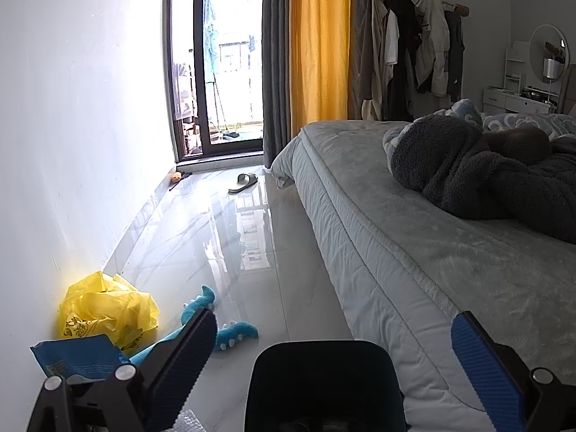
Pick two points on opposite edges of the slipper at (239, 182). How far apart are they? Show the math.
Actual size ≈ 19.9 cm
Edges: (228, 189), (255, 174)
Apparent size = sqrt((255 - 228)^2 + (189 - 174)^2) = 31 px
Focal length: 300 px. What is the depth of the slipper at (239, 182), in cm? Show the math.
Distance from the camera = focal length * actual size / apparent size = 300 * 19.9 / 31 = 192.6 cm
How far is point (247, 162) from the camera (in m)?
2.151
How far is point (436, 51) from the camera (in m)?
1.756
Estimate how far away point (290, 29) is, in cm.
158.4
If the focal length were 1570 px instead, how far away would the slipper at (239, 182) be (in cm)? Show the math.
Distance from the camera = focal length * actual size / apparent size = 1570 * 19.9 / 31 = 1007.8 cm
